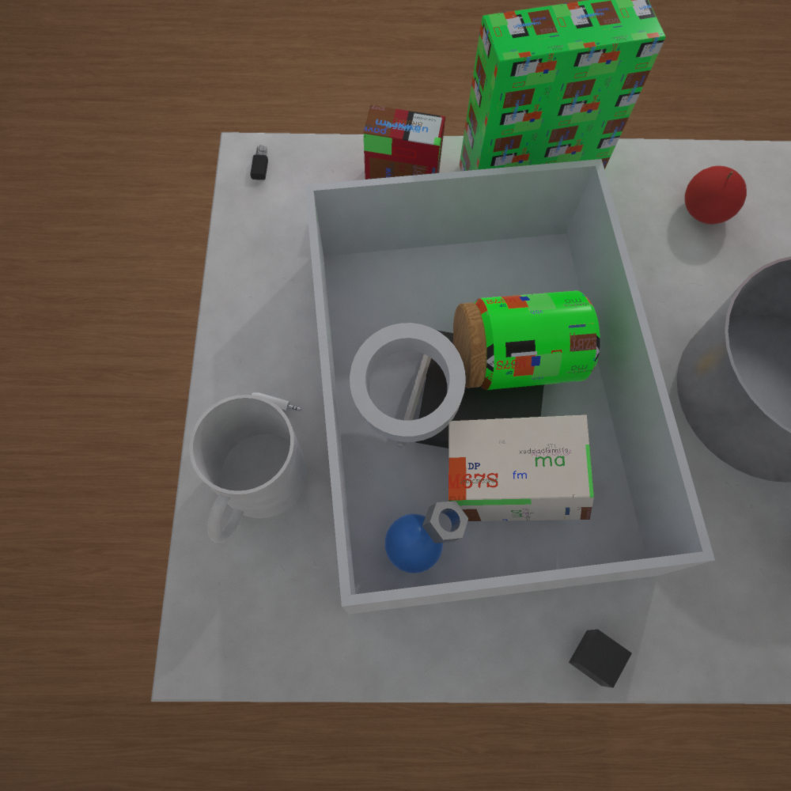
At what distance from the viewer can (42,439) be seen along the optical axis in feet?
5.228

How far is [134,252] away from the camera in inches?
70.14

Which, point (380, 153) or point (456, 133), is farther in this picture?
point (456, 133)

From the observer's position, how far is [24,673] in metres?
1.410

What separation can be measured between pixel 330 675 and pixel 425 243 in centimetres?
46.7

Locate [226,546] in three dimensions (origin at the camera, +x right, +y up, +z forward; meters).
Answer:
(-0.164, -0.148, 0.648)

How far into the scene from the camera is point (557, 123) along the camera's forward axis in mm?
695

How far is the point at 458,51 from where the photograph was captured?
2.056 meters

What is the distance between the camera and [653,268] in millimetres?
768

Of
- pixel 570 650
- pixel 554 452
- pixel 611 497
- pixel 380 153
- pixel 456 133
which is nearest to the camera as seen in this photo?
pixel 554 452

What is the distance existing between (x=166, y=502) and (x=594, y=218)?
3.967 feet

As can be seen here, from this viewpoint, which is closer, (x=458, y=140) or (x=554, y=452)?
(x=554, y=452)

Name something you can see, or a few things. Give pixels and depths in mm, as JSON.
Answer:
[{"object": "plug", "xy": [259, 164], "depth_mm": 798}, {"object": "jar", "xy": [527, 339], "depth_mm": 604}]

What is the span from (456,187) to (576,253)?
0.170 m

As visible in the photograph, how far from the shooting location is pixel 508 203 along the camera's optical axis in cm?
71.2

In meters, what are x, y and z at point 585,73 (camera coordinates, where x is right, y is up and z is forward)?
(0.183, 0.309, 0.639)

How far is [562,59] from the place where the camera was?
0.617 metres

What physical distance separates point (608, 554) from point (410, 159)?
467mm
